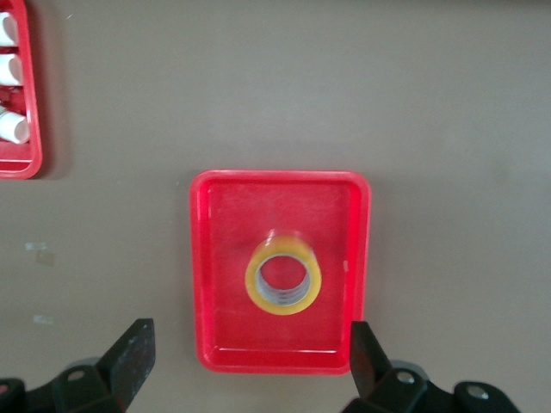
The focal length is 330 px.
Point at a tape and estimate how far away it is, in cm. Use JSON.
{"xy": [278, 301], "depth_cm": 50.8}
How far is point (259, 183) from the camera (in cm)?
51.1
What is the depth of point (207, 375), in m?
0.580
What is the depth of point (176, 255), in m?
0.539
